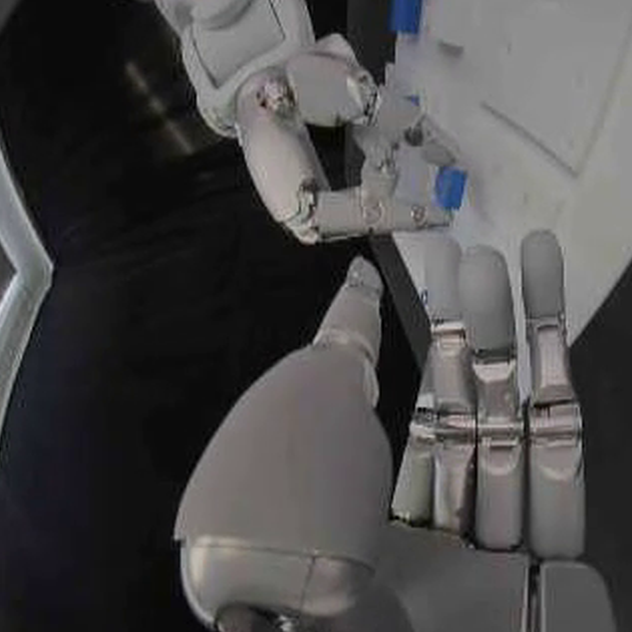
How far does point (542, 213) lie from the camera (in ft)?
0.442

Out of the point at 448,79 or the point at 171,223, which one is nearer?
the point at 448,79

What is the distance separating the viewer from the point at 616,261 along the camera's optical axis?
87 millimetres

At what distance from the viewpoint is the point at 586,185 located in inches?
3.94

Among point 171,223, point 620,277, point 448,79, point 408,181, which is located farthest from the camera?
point 171,223

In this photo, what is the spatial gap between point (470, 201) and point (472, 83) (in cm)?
8.9

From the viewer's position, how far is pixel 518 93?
5.26 inches

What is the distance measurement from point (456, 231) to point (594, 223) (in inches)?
6.03

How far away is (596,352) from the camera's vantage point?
106 mm

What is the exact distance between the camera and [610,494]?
0.287 feet

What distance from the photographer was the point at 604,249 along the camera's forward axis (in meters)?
0.094

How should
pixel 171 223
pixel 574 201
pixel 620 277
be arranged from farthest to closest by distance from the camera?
pixel 171 223
pixel 574 201
pixel 620 277

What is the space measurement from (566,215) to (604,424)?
0.112 m

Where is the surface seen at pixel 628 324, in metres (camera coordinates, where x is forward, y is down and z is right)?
(0.083, -0.005, 0.166)

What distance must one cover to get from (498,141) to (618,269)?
0.123m

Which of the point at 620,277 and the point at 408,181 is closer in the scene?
the point at 620,277

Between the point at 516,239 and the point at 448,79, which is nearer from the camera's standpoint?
the point at 516,239

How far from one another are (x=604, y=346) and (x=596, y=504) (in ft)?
0.307

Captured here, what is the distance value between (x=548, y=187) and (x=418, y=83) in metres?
0.221

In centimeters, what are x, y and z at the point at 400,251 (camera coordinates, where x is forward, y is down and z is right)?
(44.0, -8.8, 13.6)

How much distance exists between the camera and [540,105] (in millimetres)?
117

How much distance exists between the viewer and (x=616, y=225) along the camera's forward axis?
0.275 feet

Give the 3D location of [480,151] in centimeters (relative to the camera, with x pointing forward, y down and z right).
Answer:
(19.2, -11.9, 13.1)
